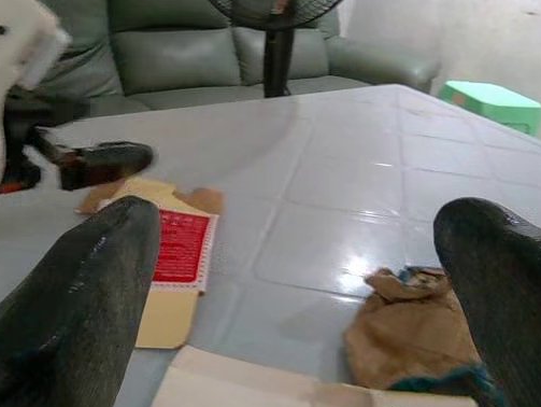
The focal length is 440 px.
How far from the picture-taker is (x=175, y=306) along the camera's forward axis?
25.5cm

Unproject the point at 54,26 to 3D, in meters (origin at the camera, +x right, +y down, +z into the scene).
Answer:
(-0.111, -0.091, 0.217)

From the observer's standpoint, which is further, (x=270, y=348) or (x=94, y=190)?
(x=94, y=190)

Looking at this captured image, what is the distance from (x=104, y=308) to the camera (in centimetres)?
6.9

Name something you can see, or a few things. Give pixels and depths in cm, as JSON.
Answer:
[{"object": "wad", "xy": [409, 334], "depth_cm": 23.0}]

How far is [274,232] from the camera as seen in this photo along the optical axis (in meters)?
0.34

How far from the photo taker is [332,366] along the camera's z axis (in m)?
0.23

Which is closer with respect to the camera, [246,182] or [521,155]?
[246,182]

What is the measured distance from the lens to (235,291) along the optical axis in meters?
0.28

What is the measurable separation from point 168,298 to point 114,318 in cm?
19.2

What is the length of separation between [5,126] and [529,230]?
0.840ft

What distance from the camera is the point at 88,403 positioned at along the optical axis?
0.215 ft

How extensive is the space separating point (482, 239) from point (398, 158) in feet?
1.41

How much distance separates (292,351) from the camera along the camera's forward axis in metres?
0.24

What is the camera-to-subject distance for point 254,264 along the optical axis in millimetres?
301

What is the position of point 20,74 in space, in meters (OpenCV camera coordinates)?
(-0.129, -0.066, 0.219)
